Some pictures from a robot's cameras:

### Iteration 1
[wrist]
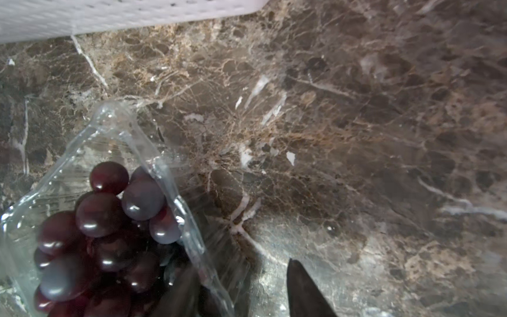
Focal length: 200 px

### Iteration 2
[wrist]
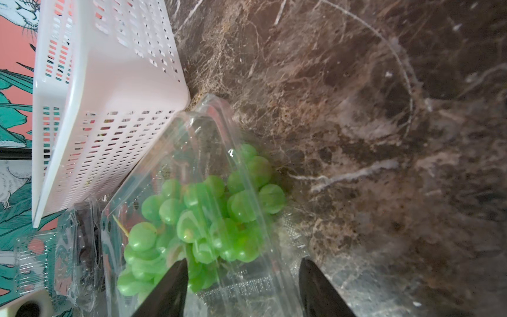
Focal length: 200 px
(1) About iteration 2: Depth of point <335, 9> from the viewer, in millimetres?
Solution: 125
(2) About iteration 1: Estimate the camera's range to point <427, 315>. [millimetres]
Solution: 121

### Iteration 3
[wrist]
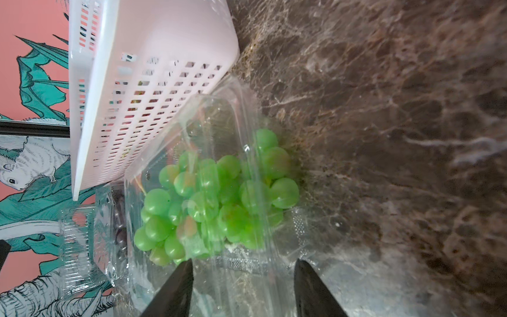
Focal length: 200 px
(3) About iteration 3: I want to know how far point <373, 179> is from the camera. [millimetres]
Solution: 107
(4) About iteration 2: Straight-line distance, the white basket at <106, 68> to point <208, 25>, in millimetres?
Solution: 119
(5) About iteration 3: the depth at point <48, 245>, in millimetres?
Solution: 555
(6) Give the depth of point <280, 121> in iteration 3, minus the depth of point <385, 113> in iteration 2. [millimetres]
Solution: 38
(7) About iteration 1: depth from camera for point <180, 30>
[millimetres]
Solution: 143
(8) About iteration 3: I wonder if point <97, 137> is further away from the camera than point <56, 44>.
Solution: No
